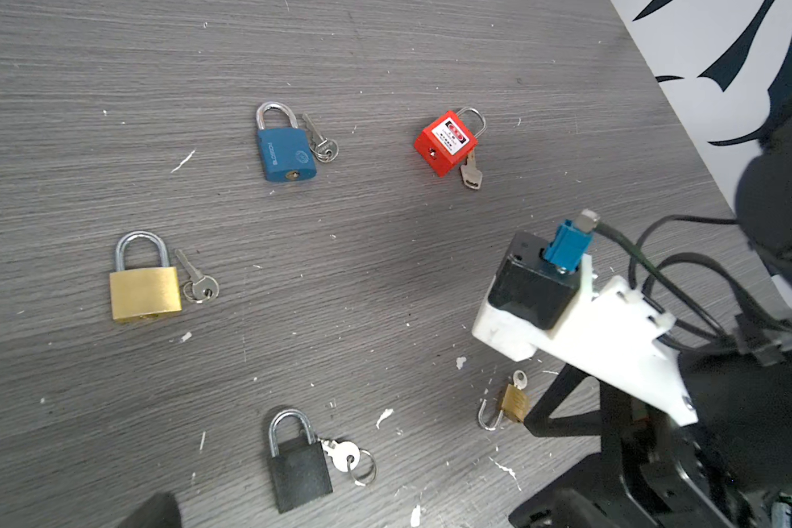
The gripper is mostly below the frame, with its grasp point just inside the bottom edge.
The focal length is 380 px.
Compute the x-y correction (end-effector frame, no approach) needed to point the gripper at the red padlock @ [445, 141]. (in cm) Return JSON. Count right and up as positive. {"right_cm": 7.8, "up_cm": 5.3}
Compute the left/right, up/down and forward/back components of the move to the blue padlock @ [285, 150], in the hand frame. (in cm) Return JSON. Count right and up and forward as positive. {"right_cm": -5.2, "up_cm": 5.3, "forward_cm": 23.6}
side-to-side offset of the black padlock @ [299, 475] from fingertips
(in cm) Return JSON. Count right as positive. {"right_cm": -3.3}
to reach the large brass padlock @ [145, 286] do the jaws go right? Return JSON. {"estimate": false}
